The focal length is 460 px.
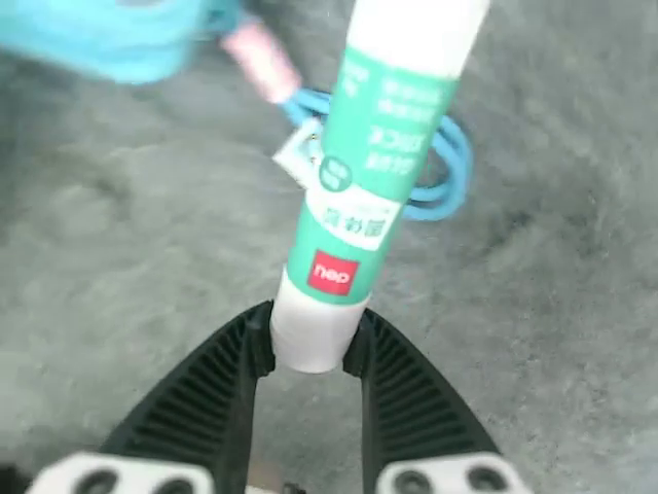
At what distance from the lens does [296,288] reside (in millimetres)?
111

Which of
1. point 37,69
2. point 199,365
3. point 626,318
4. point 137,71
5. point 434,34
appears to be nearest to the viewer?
point 434,34

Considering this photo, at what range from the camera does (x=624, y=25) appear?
8.01 inches

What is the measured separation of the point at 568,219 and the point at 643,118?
5.6 cm

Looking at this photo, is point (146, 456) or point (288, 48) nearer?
point (146, 456)

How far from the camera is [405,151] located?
8.8 centimetres

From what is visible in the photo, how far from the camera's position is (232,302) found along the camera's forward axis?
0.221 metres

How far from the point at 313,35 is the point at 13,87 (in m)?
0.127

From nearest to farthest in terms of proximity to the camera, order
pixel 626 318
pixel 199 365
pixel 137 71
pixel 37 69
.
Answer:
1. pixel 199 365
2. pixel 137 71
3. pixel 37 69
4. pixel 626 318

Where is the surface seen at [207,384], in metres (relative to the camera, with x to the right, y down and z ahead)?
(-0.027, 0.028, 0.097)

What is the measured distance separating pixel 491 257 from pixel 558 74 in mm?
87

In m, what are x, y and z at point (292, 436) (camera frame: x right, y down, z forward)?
(-0.024, 0.098, 0.240)

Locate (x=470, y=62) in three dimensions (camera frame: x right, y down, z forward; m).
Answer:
(0.057, -0.081, 0.203)

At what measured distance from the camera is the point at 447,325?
0.759ft

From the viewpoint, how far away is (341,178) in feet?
0.301

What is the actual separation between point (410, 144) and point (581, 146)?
16.2 cm

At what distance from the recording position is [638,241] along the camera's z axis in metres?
0.227

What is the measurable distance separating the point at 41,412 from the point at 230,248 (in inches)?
4.95

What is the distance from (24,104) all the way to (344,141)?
0.176 m

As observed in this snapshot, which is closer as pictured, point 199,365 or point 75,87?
point 199,365

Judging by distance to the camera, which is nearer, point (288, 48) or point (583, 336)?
point (288, 48)

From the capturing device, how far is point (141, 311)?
8.66 inches

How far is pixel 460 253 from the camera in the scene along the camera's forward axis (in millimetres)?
223
